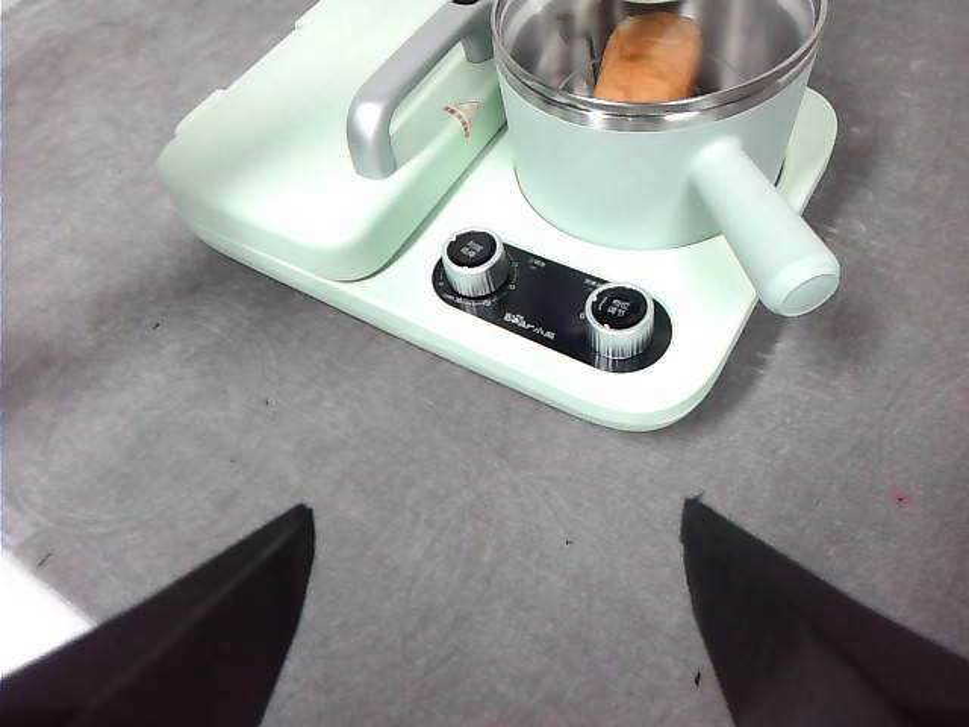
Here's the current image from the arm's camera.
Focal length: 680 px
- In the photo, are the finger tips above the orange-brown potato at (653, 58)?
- Nope.
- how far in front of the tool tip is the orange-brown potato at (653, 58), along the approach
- ~24.7cm.
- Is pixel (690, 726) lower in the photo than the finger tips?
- Yep.
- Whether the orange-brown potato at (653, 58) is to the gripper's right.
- Yep.
